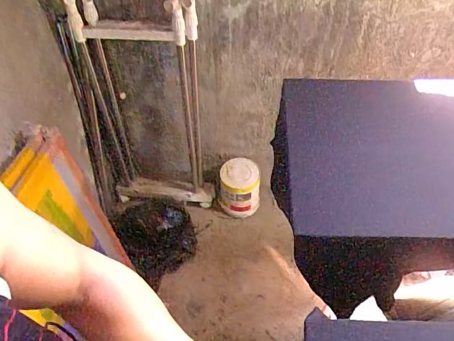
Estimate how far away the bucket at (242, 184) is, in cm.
164.7
